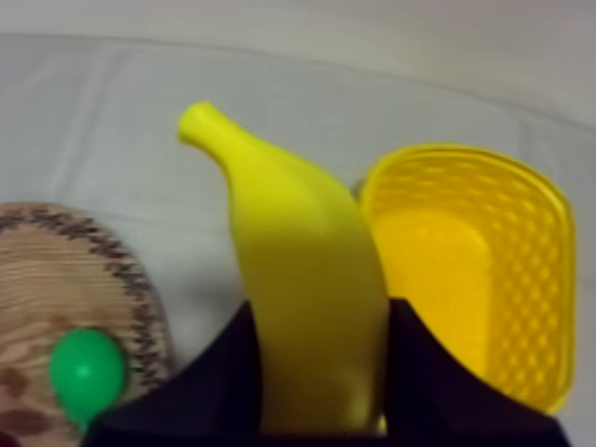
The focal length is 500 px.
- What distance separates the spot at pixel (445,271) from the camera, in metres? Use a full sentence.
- By my estimate, the spot at pixel (445,271) is 0.438 m from the camera.
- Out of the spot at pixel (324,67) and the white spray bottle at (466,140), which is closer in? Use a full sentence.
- I don't see any white spray bottle in this image.
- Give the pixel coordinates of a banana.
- (303,267)
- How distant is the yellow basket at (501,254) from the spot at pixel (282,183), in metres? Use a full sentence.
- A straight line from the spot at pixel (282,183) to the yellow basket at (501,254) would be 0.365 m long.
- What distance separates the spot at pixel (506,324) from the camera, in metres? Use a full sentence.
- The range from the camera to the spot at pixel (506,324) is 0.403 m.
